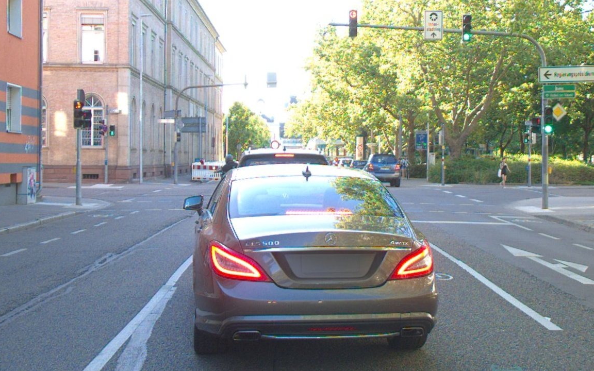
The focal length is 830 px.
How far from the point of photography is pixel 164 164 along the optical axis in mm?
55903

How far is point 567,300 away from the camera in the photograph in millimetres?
9207

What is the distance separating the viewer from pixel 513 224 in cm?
1996

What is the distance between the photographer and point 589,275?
1135cm

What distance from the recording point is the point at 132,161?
45652 millimetres

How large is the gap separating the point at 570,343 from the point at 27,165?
72.1ft

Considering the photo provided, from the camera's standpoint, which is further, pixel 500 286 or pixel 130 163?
pixel 130 163

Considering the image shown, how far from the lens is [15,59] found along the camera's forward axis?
24902 mm

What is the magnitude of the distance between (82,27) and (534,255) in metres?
35.3

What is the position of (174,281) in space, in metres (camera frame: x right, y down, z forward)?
(-1.52, 1.14, 10.44)

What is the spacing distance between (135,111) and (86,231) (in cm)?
2961

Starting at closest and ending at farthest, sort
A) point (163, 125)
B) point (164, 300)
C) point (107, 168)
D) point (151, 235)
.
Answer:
1. point (164, 300)
2. point (151, 235)
3. point (107, 168)
4. point (163, 125)

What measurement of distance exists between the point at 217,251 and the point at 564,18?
146 feet

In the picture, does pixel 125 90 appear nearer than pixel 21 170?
No

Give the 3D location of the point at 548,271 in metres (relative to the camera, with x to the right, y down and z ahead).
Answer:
(3.54, 1.15, 11.67)

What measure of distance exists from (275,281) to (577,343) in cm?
291

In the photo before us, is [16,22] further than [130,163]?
No

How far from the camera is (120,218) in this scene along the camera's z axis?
21.4 metres

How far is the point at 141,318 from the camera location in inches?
320

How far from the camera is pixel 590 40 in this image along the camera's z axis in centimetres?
5371

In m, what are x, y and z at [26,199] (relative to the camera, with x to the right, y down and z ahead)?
(-8.33, 0.41, 25.87)

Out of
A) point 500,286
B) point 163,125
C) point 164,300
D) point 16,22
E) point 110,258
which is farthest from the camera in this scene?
point 163,125

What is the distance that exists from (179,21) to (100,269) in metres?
51.0
